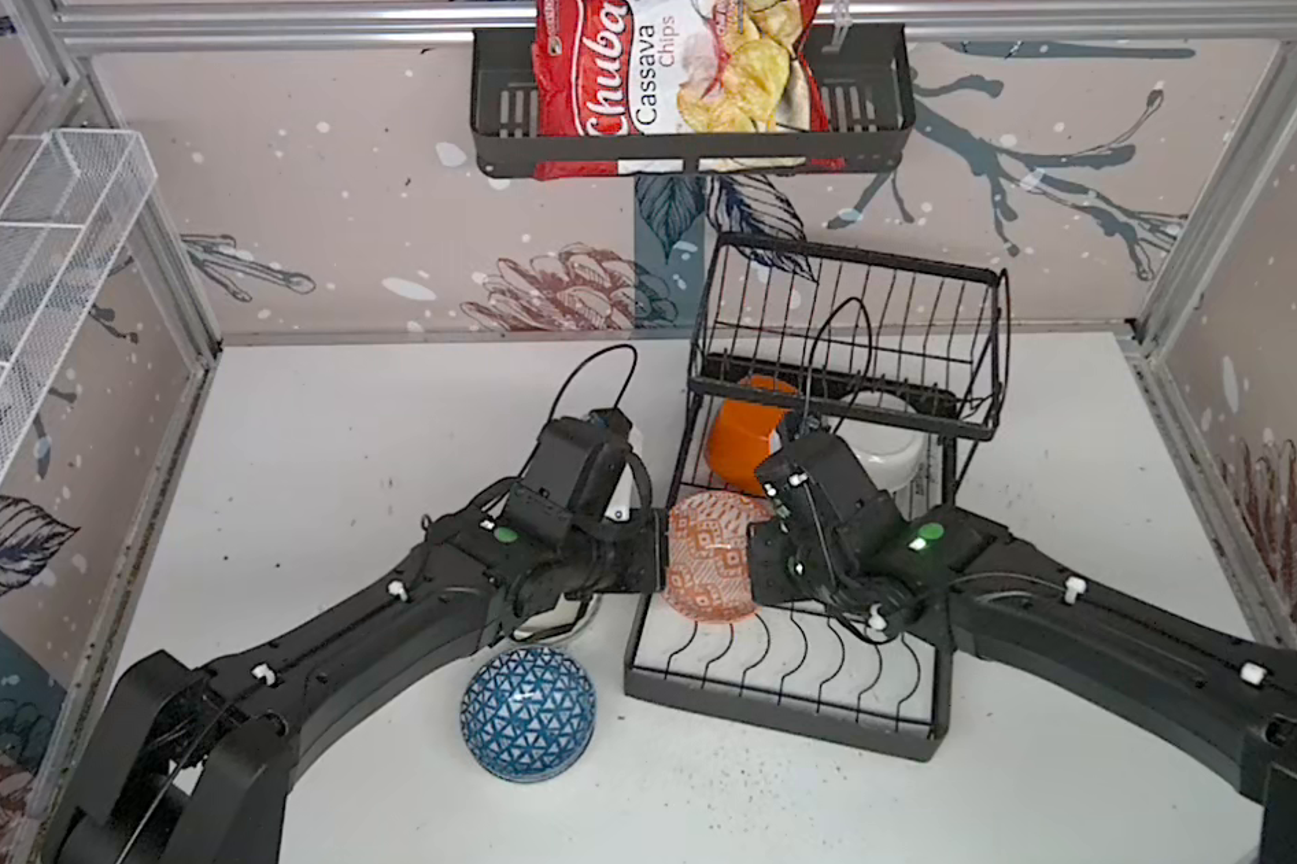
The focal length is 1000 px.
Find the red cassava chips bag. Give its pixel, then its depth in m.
(616, 55), 0.879 m
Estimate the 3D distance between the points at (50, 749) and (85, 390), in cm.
35.3
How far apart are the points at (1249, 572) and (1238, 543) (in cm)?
3.6
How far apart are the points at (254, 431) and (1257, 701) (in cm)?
101.4
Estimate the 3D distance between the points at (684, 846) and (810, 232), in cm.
69.4
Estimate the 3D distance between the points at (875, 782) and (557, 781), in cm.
28.3
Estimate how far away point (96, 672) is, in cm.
100.3
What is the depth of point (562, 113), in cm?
89.9
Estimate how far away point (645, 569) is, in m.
0.773
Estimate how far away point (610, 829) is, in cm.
86.2
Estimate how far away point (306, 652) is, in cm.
50.8
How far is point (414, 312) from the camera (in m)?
1.249
